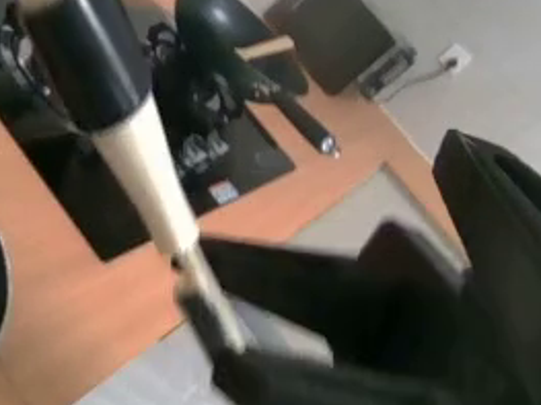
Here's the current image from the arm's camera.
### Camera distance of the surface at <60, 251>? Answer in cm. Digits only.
61.7

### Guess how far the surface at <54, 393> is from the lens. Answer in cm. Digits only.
50.5

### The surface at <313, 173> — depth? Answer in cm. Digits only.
138.3

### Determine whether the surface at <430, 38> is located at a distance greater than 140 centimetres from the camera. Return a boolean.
True

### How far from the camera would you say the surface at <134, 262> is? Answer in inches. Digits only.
28.0

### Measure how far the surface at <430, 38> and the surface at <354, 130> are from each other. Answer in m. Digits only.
0.446

